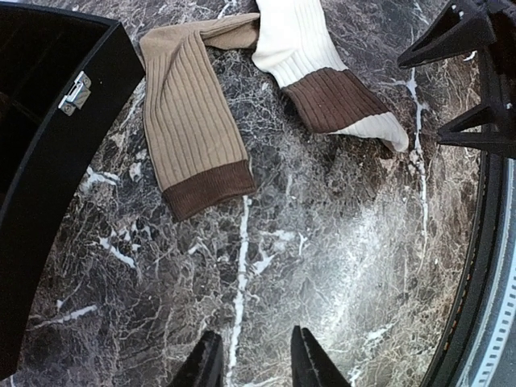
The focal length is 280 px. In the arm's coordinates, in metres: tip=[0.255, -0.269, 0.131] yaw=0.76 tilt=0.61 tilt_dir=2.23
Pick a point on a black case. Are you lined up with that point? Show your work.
Black case: at (48, 161)
Spot straight below the gripper: (245, 292)
Offset right in the picture ≈ -0.146 m
Offset up in the picture ≈ 0.092 m
Picture right, in the arm's axes = (cos(yaw), sin(yaw)) = (cos(0.76), sin(0.76)) = (0.725, 0.689)
Picture up, in the arm's axes = (-sin(yaw), cos(yaw)) = (-0.689, 0.725)
Move = offset right × picture right + offset up × picture up = -0.146 × (0.725, 0.689) + 0.092 × (-0.689, 0.725) = (-0.169, -0.034) m
Target = tip + move = (0.255, -0.269) + (-0.169, -0.034) = (0.086, -0.303) m
Length of the move = √((-0.169)² + (-0.034)²) = 0.172 m
Lined up (within 0.02 m)? 0.172 ≥ 0.02, so no
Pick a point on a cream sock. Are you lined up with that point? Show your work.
Cream sock: at (322, 65)
Spot straight below the gripper: (245, 292)
Offset right in the picture ≈ 0.072 m
Offset up in the picture ≈ 0.195 m
Picture right, in the arm's axes = (cos(yaw), sin(yaw)) = (cos(0.76), sin(0.76)) = (0.725, 0.689)
Picture up, in the arm's axes = (-sin(yaw), cos(yaw)) = (-0.689, 0.725)
Move = offset right × picture right + offset up × picture up = 0.072 × (0.725, 0.689) + 0.195 × (-0.689, 0.725) = (-0.082, 0.191) m
Target = tip + move = (0.255, -0.269) + (-0.082, 0.191) = (0.173, -0.078) m
Length of the move = √((-0.082)² + 0.191²) = 0.208 m
Lined up (within 0.02 m)? 0.208 ≥ 0.02, so no
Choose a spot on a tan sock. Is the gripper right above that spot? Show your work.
Tan sock: at (194, 121)
Spot straight below the gripper: (245, 292)
Offset right in the picture ≈ -0.042 m
Offset up in the picture ≈ 0.138 m
Picture right, in the arm's axes = (cos(yaw), sin(yaw)) = (cos(0.76), sin(0.76)) = (0.725, 0.689)
Picture up, in the arm's axes = (-sin(yaw), cos(yaw)) = (-0.689, 0.725)
Move = offset right × picture right + offset up × picture up = -0.042 × (0.725, 0.689) + 0.138 × (-0.689, 0.725) = (-0.126, 0.071) m
Target = tip + move = (0.255, -0.269) + (-0.126, 0.071) = (0.129, -0.198) m
Length of the move = √((-0.126)² + 0.071²) = 0.145 m
Lined up (within 0.02 m)? 0.145 ≥ 0.02, so no
